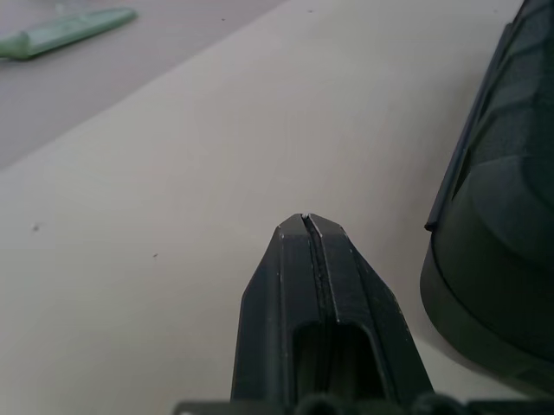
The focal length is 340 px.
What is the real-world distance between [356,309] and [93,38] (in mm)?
363

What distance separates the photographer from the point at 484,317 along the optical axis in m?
0.091

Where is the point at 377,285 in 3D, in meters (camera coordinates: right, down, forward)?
(0.020, 0.015, 0.067)

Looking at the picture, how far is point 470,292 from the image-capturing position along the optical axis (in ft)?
0.297

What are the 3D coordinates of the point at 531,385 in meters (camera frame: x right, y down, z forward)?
(0.074, 0.051, 0.099)

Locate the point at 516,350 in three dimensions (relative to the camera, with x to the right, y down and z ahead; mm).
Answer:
(64, 38, 90)

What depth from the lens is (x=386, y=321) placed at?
61mm

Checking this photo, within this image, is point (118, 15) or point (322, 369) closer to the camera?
point (322, 369)

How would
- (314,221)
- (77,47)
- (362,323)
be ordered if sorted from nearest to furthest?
(362,323) → (314,221) → (77,47)

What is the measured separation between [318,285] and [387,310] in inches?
0.52

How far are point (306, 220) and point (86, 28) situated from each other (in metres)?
0.332

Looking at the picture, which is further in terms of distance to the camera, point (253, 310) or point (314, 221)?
point (314, 221)

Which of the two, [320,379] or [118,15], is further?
[118,15]

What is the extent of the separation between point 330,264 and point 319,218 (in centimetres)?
2.0

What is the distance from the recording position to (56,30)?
0.303 meters

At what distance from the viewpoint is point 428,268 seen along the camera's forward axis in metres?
0.109

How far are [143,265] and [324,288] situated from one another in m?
0.098

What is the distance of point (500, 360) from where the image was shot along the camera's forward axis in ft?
0.320

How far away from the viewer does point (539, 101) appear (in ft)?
0.327

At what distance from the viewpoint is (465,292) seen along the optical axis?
0.092 meters

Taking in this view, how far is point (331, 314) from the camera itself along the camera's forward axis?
61 millimetres

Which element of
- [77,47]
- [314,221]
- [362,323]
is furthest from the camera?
[77,47]
